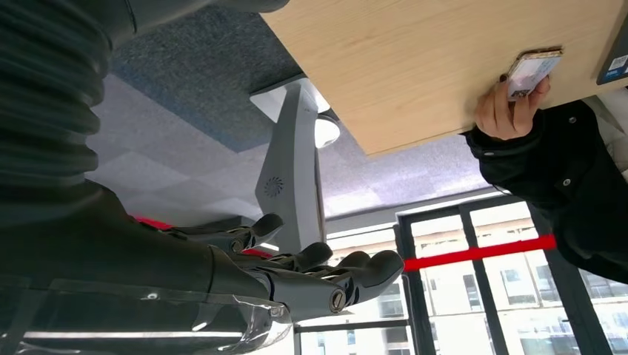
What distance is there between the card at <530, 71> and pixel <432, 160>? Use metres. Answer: Around 2.07 m.
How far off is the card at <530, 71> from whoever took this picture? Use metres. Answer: Around 0.42 m.
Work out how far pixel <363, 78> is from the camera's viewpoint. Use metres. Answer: Around 0.43 m.
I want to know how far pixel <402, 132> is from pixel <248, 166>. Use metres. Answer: Around 1.78 m.
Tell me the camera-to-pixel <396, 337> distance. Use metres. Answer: Around 3.14 m.
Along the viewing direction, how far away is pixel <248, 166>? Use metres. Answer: Around 2.24 m.
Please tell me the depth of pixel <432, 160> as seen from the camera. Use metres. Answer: Around 2.40 m.
